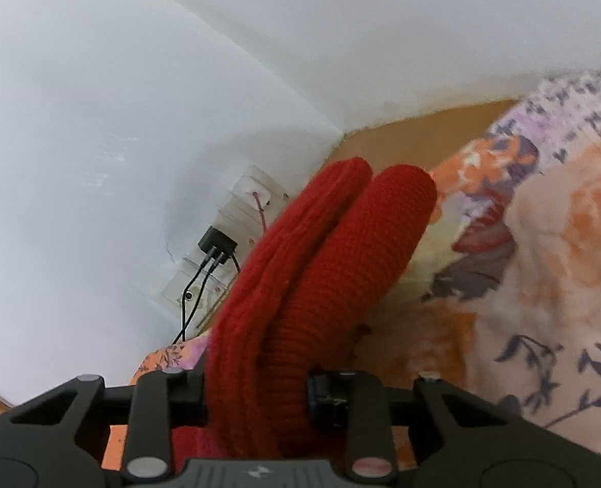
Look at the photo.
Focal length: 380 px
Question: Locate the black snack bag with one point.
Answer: not found

Question: What's the depth to the red garment located at x=313, y=293? Give it in mm. Digits only.
Answer: 121

